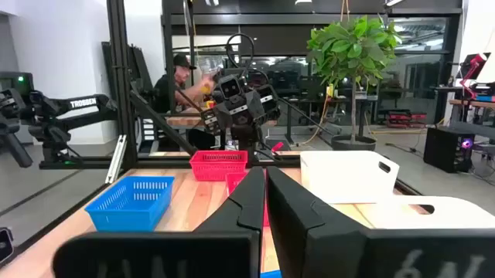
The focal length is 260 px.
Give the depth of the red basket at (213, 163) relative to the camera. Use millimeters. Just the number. 667
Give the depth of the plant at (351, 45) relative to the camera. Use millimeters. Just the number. 573
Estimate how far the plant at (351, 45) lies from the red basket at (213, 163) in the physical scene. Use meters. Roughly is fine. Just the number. 0.43
